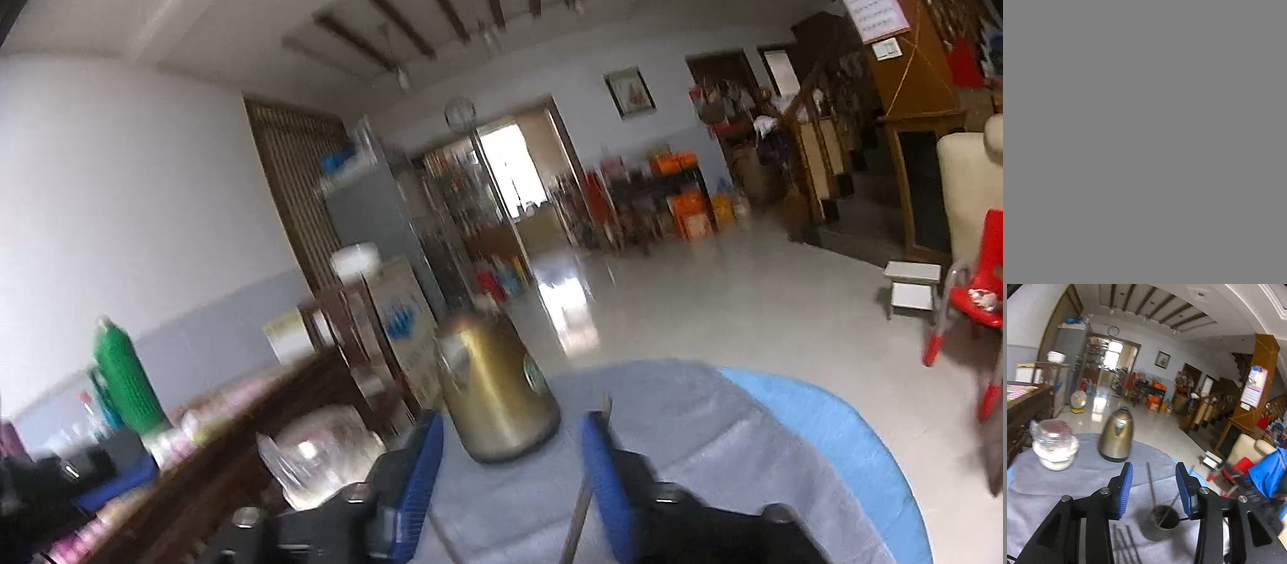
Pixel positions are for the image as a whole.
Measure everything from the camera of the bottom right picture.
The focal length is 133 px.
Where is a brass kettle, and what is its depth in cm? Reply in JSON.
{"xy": [1116, 439], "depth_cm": 53.1}
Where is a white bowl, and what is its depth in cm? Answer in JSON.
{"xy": [1055, 463], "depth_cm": 35.6}
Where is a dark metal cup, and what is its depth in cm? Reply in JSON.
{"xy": [1165, 520], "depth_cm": 29.7}
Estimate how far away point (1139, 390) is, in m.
4.162
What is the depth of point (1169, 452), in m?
2.136
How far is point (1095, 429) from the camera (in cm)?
197.4
